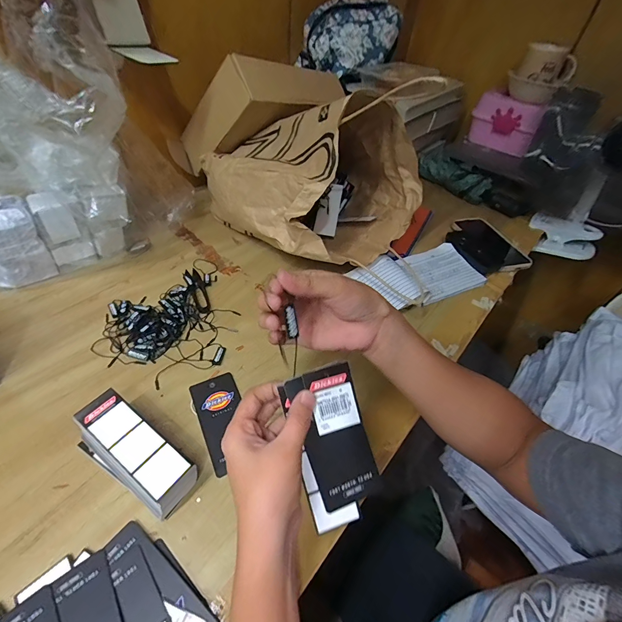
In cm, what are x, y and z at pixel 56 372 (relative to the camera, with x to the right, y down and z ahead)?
(-29.3, 7.1, 38.1)

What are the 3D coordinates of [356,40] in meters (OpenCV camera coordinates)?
(0.093, -0.551, 0.674)

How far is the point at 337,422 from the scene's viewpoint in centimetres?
26.1

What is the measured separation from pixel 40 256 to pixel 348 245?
44.8cm

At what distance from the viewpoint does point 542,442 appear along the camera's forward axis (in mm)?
294

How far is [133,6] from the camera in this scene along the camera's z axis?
43.6cm

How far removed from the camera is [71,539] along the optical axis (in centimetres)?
27.8

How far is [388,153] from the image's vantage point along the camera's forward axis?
1.712ft

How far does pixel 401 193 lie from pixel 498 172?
0.387m

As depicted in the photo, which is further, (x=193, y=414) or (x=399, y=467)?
(x=399, y=467)

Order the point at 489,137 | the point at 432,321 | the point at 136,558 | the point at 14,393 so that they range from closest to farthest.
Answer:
the point at 136,558 < the point at 14,393 < the point at 432,321 < the point at 489,137

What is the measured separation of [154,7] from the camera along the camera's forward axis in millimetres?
497

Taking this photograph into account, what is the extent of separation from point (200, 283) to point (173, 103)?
0.352 metres

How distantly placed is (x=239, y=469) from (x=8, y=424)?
281 millimetres

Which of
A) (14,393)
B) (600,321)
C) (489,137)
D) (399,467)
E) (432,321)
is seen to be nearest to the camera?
(14,393)

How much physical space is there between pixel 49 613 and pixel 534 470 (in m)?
0.392

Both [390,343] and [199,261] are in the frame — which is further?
[199,261]

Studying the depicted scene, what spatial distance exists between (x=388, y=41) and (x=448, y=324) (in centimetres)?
62.9

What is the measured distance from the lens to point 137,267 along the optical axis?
513mm

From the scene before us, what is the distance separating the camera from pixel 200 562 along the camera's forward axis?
27.4 cm

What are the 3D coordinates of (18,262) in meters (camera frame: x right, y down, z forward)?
(-0.386, -0.063, 0.436)

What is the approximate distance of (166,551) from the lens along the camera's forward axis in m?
0.275

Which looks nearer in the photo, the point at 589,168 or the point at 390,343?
the point at 390,343
